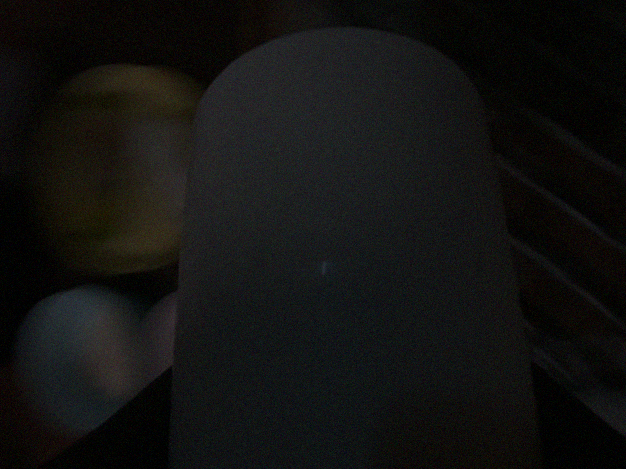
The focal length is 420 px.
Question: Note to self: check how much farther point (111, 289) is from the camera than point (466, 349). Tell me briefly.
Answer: Just about 351 millimeters.

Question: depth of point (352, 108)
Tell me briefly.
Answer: The depth is 70 millimeters.

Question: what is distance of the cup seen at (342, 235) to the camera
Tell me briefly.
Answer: That's 63 millimeters.

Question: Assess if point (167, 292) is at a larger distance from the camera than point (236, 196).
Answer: yep

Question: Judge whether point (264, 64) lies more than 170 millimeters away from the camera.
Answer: nope

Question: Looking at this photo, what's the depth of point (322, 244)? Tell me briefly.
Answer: I'd estimate 63 millimeters.

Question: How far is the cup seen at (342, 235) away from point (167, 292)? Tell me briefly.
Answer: Straight line: 359 millimeters.

